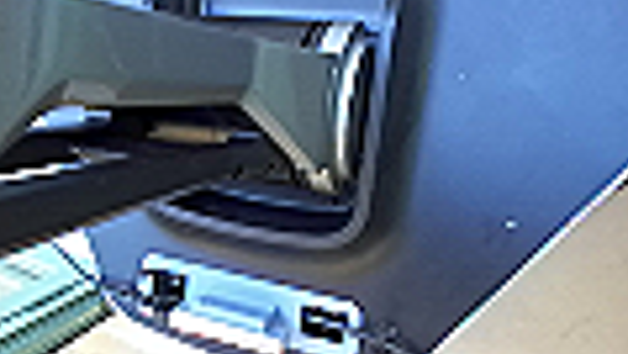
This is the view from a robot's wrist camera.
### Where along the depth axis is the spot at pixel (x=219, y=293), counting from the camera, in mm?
457 mm

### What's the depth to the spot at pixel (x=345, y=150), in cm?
34.2 cm

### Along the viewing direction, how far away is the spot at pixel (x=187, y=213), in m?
0.445 m

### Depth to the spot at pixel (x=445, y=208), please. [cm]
37.4 cm

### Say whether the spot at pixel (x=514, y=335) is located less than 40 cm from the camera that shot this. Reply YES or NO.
NO

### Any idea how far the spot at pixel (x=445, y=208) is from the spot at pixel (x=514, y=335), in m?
0.369 m

